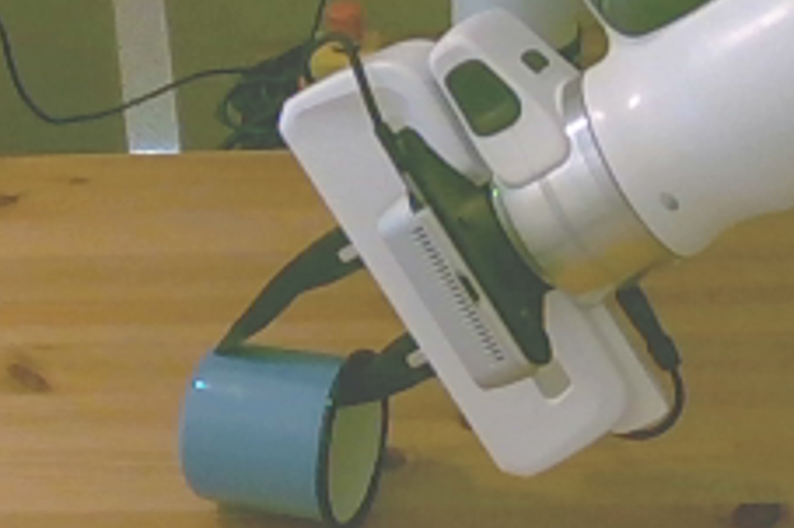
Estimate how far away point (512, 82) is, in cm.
54.4
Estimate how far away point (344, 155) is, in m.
0.590
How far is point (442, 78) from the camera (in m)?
0.547
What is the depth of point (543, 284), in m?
0.573
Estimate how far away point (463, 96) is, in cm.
54.6
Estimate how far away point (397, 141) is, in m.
0.582
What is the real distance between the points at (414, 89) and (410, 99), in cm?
0.7
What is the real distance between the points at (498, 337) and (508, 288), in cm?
2.2
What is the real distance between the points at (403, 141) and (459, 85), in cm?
4.5
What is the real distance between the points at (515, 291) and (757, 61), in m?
0.144
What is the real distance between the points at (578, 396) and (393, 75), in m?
0.158
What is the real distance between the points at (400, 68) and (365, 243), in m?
0.082
